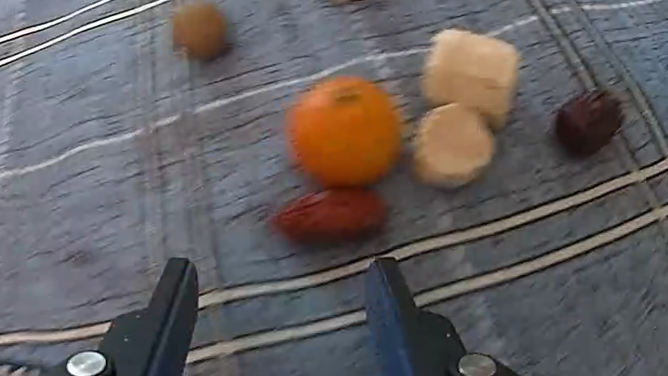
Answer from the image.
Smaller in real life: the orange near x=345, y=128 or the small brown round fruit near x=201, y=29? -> the small brown round fruit
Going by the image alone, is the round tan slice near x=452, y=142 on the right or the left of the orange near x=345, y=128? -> right
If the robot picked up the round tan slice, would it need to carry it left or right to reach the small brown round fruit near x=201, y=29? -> left
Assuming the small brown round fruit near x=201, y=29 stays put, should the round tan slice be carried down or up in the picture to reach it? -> up
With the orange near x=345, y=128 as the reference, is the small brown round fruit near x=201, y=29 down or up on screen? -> up
